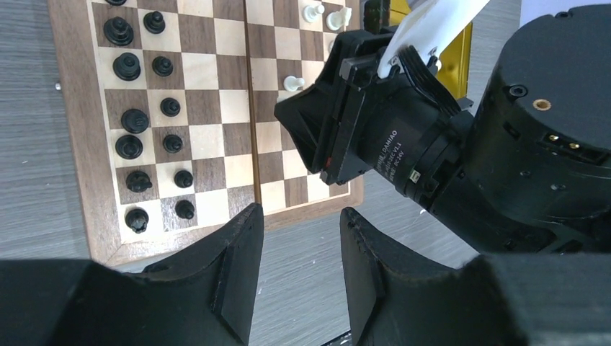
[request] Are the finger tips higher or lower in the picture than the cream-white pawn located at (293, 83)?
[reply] lower
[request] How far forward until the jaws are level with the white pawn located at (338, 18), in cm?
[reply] 25.7 cm
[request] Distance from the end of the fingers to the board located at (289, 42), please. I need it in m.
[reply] 0.224 m
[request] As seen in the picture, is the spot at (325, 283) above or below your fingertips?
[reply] below
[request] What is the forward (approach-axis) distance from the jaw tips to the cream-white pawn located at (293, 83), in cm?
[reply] 19.6 cm
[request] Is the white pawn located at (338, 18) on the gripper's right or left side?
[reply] right
